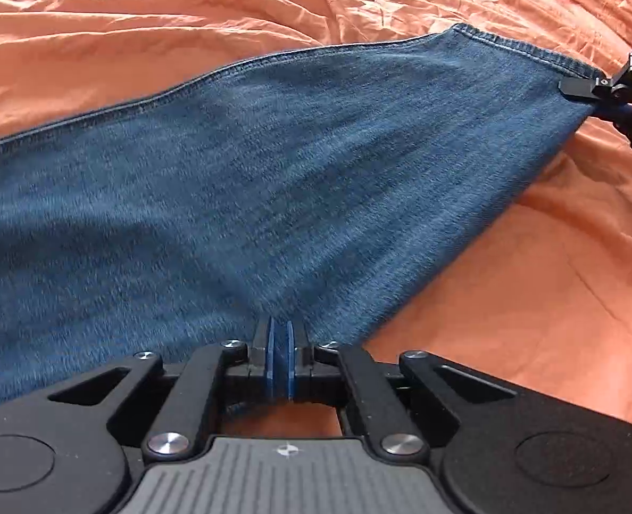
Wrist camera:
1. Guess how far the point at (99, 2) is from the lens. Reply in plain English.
Approximately 0.339 m.
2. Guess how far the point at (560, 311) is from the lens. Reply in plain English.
Approximately 0.186 m.
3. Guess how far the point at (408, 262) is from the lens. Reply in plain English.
Approximately 0.185 m.
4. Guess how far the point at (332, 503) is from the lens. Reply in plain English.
Approximately 0.050 m.
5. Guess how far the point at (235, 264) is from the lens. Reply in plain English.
Approximately 0.185 m.
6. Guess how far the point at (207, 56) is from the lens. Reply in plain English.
Approximately 0.299 m.
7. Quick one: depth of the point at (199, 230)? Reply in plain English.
It's about 0.192 m away.
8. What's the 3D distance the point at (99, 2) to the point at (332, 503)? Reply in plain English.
I'd say 0.504 m.
